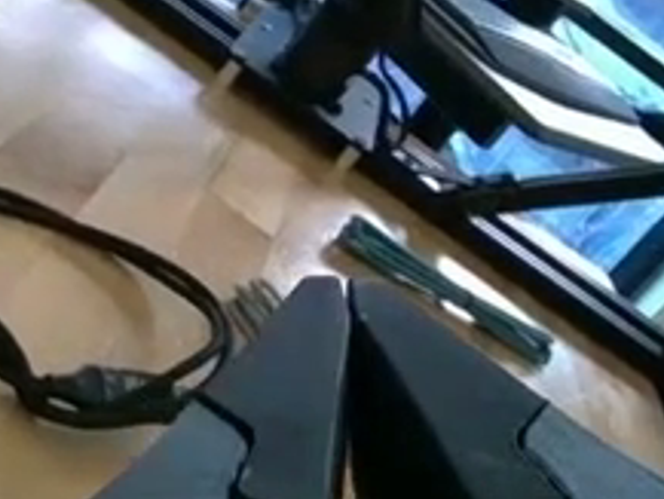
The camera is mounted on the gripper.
the surface at (56,341) camera distance = 15 inches
line length the surface at (475,258) to the surface at (335,188) = 5 inches
range to the surface at (359,469) = 4 inches
the surface at (335,188) depth value = 27 inches
depth to the surface at (634,479) = 3 inches
the surface at (592,145) range from camera = 42 inches
3D distance between the surface at (592,145) and the surface at (359,469) = 40 inches
distance camera to the surface at (475,258) = 30 inches
